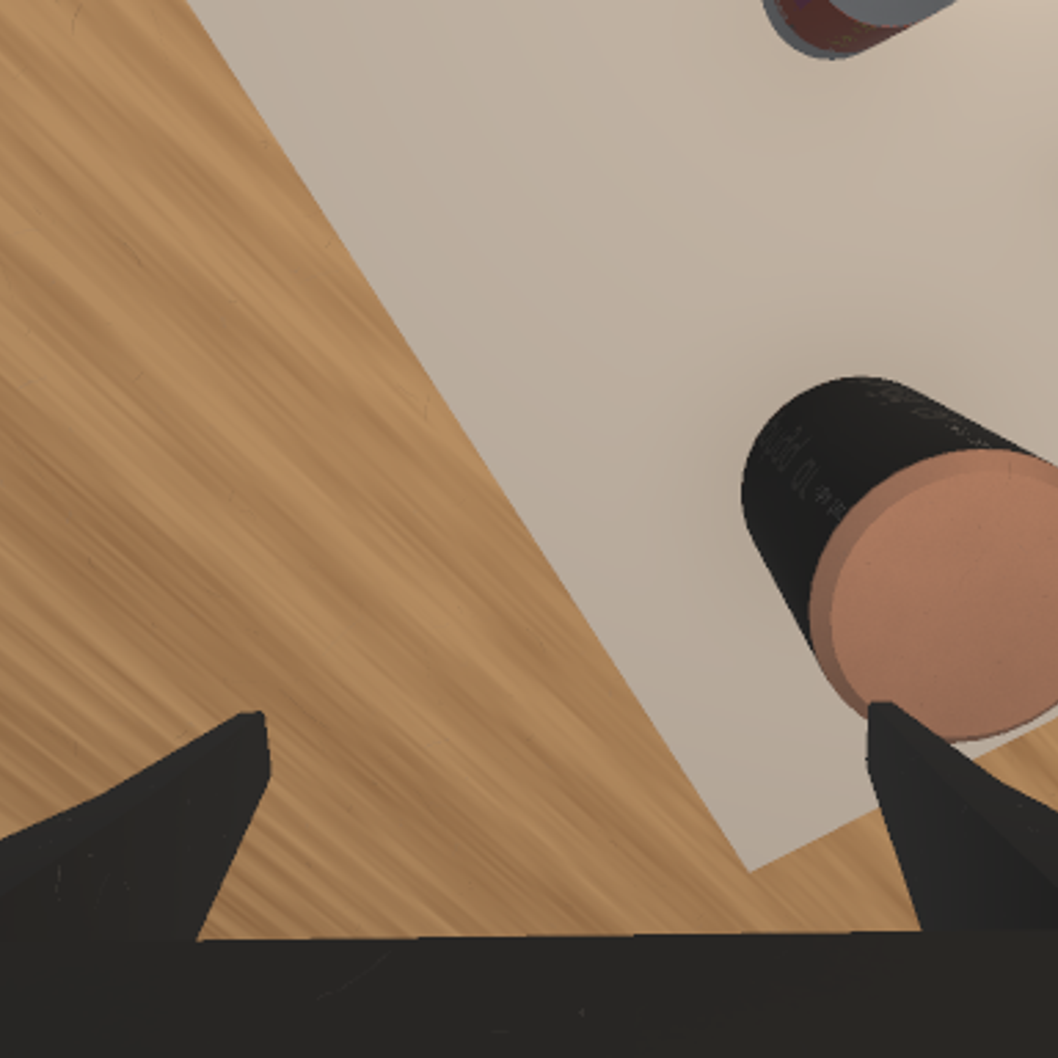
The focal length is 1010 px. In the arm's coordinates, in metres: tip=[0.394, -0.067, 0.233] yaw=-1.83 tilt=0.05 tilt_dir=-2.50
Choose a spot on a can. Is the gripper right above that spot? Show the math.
Can: at (929, 557)
Spot straight below the gripper: (570, 463)
Error right in the image ≈ 0.081 m
Error up in the image ≈ 0.003 m
Image right, in the arm's axes = (cos(yaw), sin(yaw)) = (cos(-1.83), sin(-1.83)) = (-0.256, -0.967)
Image up, in the arm's axes = (-sin(yaw), cos(yaw)) = (0.967, -0.256)
Move = error right * image right + error up * image up = 0.081 * (-0.256, -0.967) + 0.003 * (0.967, -0.256) = (-0.018, -0.079) m
Goal = tip + move = (0.394, -0.067) + (-0.018, -0.079) = (0.376, -0.146) m
Distance to move = sqrt((-0.018)^2 + (-0.079)^2) = 0.081 m
Lined up (within 0.02 m)? 0.081 >= 0.02, so no
